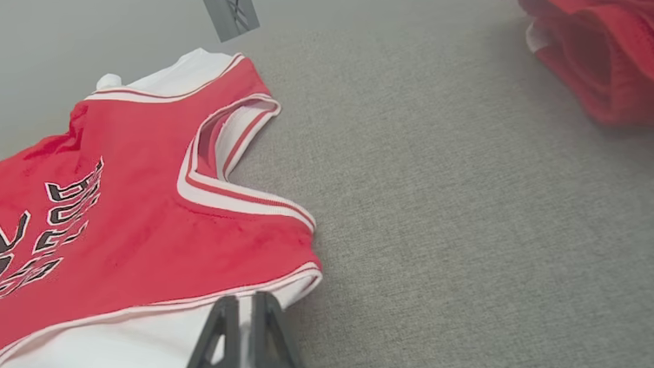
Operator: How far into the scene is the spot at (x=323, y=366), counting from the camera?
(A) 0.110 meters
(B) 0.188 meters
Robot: B
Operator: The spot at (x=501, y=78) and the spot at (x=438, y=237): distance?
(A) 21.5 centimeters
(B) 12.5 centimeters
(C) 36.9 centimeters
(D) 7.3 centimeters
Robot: B
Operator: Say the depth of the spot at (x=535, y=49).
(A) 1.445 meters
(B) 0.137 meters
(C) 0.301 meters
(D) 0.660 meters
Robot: C
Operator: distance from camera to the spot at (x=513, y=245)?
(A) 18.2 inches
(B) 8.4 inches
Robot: B
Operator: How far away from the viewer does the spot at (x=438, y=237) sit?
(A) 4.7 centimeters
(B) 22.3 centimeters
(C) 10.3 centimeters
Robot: B
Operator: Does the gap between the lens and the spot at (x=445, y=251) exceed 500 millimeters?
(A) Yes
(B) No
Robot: B
